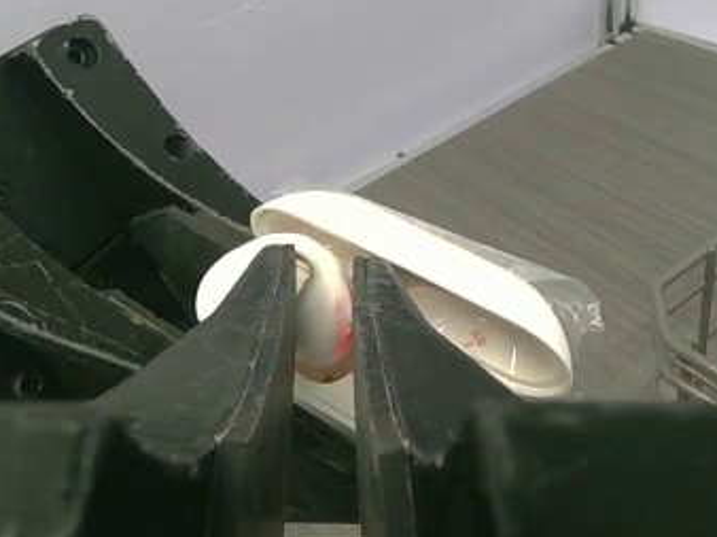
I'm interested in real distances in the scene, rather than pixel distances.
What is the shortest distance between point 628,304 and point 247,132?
1.173 ft

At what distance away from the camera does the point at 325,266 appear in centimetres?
14.9

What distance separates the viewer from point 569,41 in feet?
2.998

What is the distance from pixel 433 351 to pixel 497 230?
58.1cm

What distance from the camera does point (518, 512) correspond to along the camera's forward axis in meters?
0.035

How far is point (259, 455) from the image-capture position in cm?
8.6

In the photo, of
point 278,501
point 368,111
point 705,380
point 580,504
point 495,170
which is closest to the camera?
point 580,504

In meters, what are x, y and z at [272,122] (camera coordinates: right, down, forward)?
(-0.079, -0.134, 0.749)

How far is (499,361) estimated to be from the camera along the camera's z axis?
14.8cm

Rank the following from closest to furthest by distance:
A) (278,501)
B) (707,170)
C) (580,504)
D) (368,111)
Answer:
(580,504) < (278,501) < (707,170) < (368,111)

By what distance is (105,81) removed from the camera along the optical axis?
0.607 ft

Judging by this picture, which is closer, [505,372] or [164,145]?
[505,372]

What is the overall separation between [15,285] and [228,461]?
0.351 ft

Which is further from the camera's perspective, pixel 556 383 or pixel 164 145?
pixel 164 145

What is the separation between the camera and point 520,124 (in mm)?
776

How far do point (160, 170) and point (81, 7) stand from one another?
1.586ft

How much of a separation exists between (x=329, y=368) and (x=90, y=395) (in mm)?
55

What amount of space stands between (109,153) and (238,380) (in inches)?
4.30

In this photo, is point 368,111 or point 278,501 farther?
point 368,111

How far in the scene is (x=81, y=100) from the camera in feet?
0.590

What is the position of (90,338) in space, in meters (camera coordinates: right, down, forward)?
(-0.050, 0.013, 0.154)

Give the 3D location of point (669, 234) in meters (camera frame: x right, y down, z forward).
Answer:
(0.233, -0.026, 0.630)

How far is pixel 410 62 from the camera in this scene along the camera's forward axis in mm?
804
